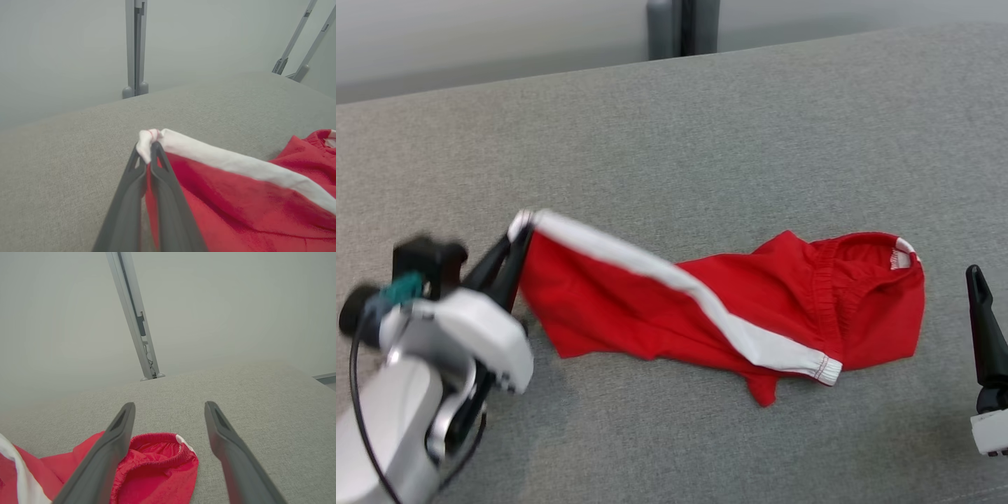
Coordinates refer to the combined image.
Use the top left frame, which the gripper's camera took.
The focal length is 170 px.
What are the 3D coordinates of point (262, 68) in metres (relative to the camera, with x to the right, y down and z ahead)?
(0.561, -0.344, 1.093)

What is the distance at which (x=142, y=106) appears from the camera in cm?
34.0

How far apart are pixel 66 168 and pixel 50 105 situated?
16.28 inches

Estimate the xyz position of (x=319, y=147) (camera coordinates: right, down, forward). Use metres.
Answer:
(0.203, 0.029, 0.244)

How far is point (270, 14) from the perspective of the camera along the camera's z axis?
85.2cm

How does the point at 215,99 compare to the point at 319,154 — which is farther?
the point at 215,99

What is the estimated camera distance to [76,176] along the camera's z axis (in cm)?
19.6

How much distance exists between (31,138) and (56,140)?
44 mm

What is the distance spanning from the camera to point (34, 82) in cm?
45.4

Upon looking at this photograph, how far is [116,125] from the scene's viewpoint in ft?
0.924

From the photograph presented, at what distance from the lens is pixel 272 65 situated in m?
1.133

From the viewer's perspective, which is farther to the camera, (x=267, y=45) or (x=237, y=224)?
(x=267, y=45)

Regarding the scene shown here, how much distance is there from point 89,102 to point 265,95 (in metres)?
0.529

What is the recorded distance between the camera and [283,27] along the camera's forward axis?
0.964 m

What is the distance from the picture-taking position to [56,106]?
20.80 inches

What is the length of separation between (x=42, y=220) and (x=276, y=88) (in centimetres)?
53.6

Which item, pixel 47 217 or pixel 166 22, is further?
pixel 166 22
